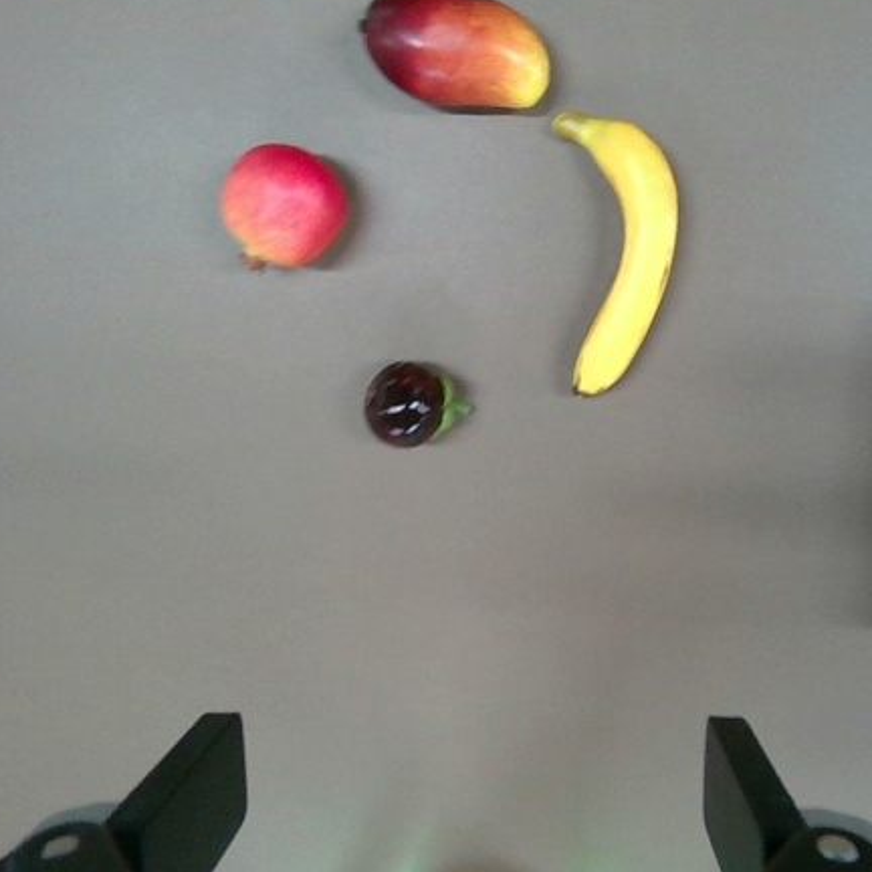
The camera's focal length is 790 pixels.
Question: Looking at a see-through print of this image from behind, is the plain red round fruit at pixel x=281, y=196 to the left or right of the banana?
Answer: right

Question: In a left-right flipped copy of this picture, which side would the plain red round fruit at pixel x=281, y=196 be on relative to the banana, left or right?
Answer: right

Question: If the photo were a map with north at the top, would the small dark fruit at pixel x=416, y=404 be south of the banana?
Answer: yes

